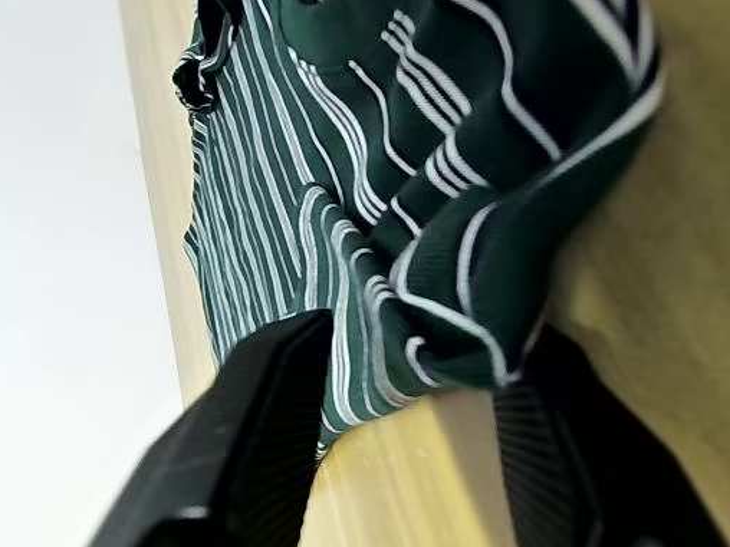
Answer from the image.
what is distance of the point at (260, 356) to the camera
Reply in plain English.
Approximately 7.3 cm.
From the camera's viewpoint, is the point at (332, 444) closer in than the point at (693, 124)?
no
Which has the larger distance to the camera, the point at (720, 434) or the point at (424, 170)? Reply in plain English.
That would be the point at (424, 170).
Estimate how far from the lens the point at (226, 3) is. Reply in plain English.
Approximately 22.3 cm.
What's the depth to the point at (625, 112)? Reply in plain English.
Estimated at 6.5 cm.
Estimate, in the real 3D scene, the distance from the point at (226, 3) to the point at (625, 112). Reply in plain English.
I get 22.1 cm.
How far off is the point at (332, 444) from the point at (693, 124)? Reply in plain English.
It's about 16.4 cm.
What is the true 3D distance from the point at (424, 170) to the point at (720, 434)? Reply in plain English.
Around 7.2 cm.
